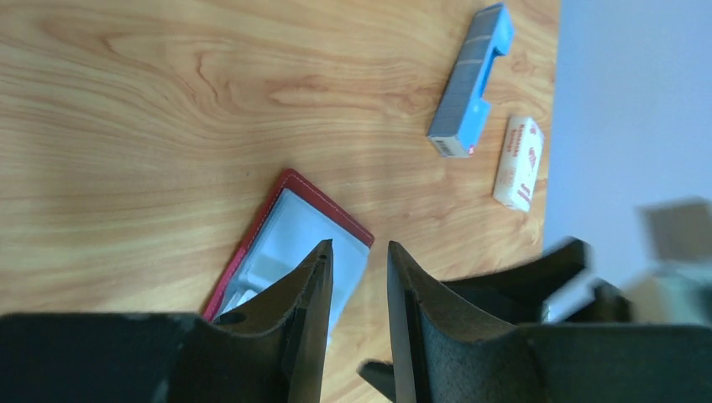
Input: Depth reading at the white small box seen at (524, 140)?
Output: Roughly 18 in from the viewpoint.
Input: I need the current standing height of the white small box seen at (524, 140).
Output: It's 1 in tall.
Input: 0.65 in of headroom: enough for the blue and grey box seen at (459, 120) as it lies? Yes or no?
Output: no
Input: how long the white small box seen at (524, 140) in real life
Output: It's 5 in long.
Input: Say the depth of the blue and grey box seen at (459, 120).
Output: 13 in from the camera.
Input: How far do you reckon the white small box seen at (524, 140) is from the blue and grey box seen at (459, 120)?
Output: I'd say 7 in.
